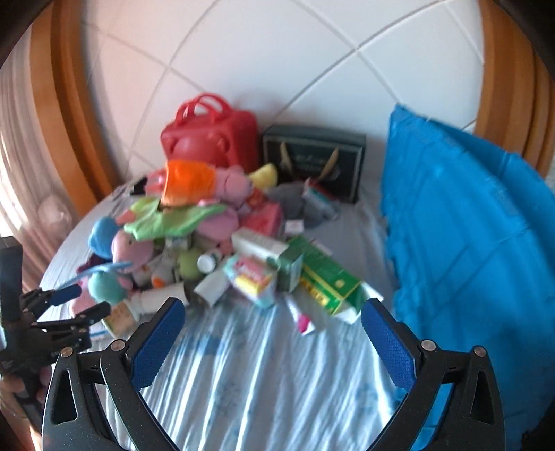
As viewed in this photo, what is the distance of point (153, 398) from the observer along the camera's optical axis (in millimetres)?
238

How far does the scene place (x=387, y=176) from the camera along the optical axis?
1.234 ft

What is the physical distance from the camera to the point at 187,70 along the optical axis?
1.651 ft

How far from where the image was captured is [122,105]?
0.586 meters

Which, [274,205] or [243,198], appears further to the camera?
[274,205]

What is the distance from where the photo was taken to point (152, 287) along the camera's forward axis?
0.398 metres

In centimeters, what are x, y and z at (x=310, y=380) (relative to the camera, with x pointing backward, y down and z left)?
(-27.4, 22.2, -5.7)

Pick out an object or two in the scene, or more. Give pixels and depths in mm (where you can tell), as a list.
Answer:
- red handbag [211, 138]: 493 mm
- round table [264, 388]: 269 mm
- green carton [326, 278]: 348 mm
- dark green box [312, 159]: 524 mm
- blue crate [469, 225]

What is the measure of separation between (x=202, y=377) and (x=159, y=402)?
95 mm

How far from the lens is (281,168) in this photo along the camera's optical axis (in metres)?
0.577

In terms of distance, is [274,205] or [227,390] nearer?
[227,390]

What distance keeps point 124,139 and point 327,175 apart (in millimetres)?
863

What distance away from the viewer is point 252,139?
1.749ft

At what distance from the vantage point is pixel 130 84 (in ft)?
1.710

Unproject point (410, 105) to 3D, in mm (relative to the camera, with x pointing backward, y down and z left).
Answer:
(-471, -409, -428)

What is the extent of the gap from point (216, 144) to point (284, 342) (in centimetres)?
47.8

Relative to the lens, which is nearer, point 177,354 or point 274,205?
point 177,354

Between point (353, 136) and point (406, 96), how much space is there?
259mm
